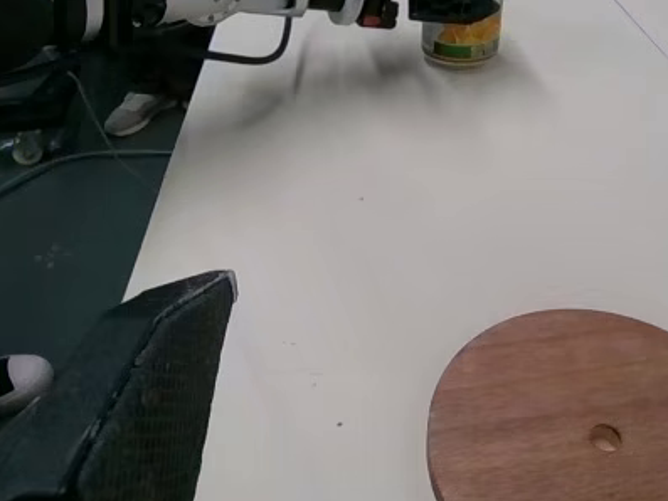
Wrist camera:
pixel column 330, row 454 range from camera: 27.0 centimeters
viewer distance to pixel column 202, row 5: 41.0 centimeters
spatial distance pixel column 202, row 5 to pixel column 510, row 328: 27.0 centimeters
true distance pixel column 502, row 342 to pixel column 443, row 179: 14.5 centimeters
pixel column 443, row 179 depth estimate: 41.0 centimeters
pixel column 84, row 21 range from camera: 36.4 centimeters
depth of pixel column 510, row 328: 29.9 centimeters
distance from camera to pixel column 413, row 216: 38.2 centimeters
